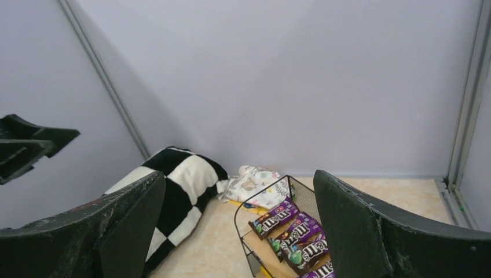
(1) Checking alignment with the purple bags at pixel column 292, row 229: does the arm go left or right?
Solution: Going by the photo, right.
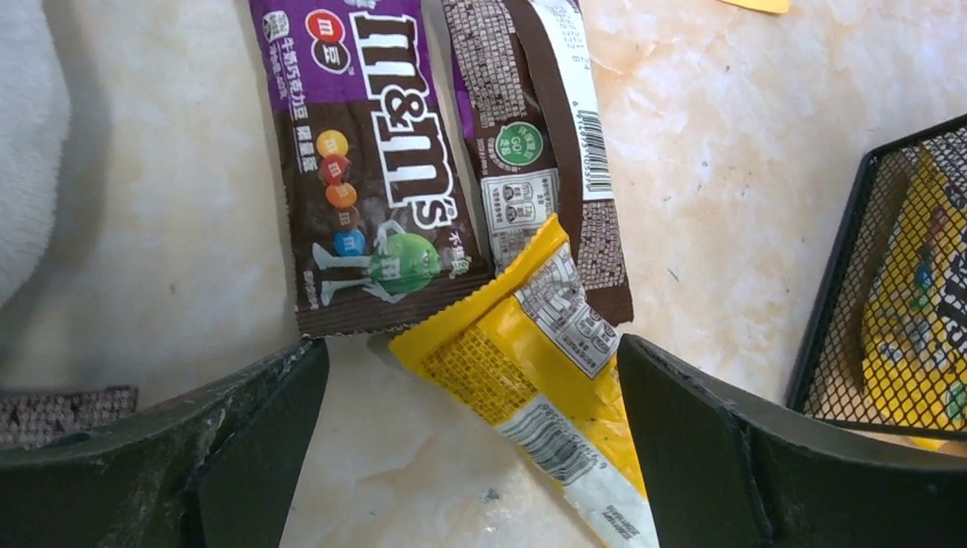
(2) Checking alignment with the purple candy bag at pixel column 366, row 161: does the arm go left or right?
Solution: Going by the photo, left.
